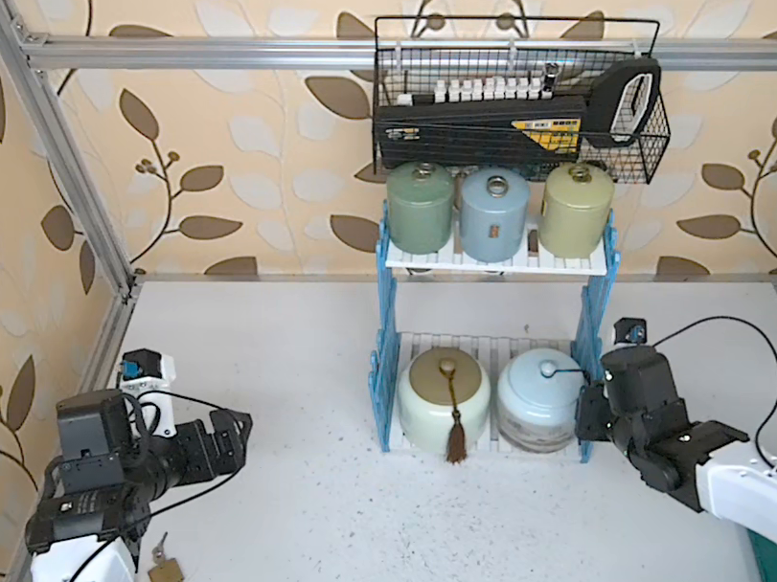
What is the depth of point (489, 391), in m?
0.96
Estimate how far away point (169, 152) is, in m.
1.07
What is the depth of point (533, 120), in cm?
82.4
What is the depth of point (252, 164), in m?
1.09
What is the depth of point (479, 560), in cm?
91.4
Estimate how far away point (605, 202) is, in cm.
81.8
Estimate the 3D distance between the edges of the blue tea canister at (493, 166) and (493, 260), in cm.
11.2
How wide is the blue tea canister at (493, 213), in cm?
8.1
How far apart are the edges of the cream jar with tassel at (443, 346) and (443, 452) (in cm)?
14.5
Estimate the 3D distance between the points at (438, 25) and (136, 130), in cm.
47.0
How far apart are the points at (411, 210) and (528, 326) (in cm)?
40.2
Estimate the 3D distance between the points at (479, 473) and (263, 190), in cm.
55.7
